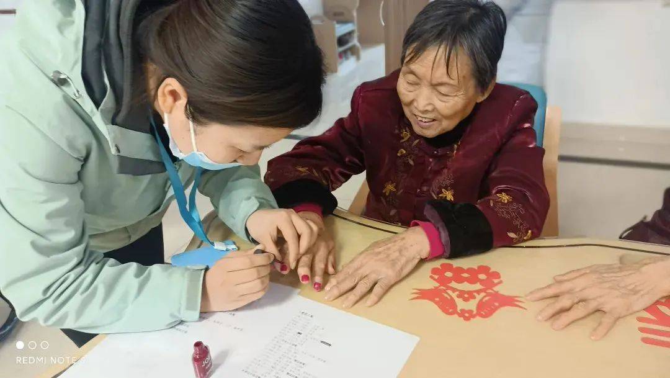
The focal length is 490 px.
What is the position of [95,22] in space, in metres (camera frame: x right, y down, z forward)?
(-0.31, -0.22, 0.64)

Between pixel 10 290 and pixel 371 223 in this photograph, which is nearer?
pixel 10 290

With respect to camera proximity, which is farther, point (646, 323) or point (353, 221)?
point (353, 221)

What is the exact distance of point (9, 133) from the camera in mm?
633

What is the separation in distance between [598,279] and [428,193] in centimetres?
46

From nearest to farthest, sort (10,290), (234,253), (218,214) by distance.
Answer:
(10,290) < (234,253) < (218,214)

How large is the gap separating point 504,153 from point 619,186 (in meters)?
1.49

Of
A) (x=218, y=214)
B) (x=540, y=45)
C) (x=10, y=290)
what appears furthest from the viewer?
(x=540, y=45)

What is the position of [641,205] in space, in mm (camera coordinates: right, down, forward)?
(1327, 73, 2119)

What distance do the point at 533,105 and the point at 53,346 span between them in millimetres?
1614

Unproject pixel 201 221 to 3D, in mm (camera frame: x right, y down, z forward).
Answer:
(-277, 68, 1015)

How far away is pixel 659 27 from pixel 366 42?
1348 millimetres

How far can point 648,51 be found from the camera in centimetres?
230

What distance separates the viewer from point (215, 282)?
75 centimetres

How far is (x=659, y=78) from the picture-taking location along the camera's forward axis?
2.33 m

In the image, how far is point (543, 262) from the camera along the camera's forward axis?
2.83ft

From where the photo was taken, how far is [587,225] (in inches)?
80.8

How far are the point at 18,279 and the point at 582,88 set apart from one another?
2610 mm

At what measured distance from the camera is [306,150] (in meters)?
1.16

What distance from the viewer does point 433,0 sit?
3.45ft

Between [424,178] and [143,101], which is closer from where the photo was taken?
[143,101]

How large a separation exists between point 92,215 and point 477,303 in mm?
676

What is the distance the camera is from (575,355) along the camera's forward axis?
664 millimetres
